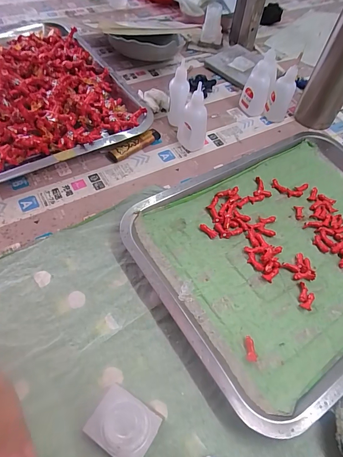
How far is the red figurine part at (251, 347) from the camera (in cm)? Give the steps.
Edge pixels: (248, 335), (252, 362)
True size ≈ 2.5 cm
Size in the image = √((252 - 248)² + (362 - 335)²) = 27 px
Focal length ≈ 310 px
Distance = focal length · true size / size in the image = 310 · 2.5 / 27 = 28.7 cm
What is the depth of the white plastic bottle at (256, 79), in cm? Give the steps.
Edge pixels: (274, 50), (247, 115)
True size ≈ 11.1 cm
Size in the image = √((274 - 247)² + (115 - 50)²) = 70 px
Distance = focal length · true size / size in the image = 310 · 11.1 / 70 = 49.2 cm
